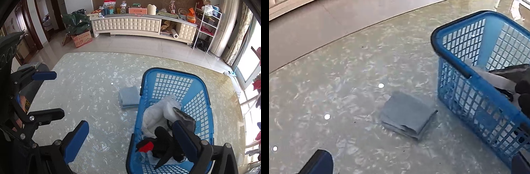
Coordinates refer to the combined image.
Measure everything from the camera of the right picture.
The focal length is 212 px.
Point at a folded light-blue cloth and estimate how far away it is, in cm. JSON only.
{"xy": [408, 115], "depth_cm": 34.2}
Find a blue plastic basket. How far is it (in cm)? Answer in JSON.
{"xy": [459, 37], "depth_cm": 33.5}
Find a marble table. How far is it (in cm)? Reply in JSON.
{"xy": [313, 99], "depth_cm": 35.9}
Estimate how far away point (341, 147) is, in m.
0.31
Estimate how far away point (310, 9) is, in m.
1.32
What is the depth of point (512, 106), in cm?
22.2
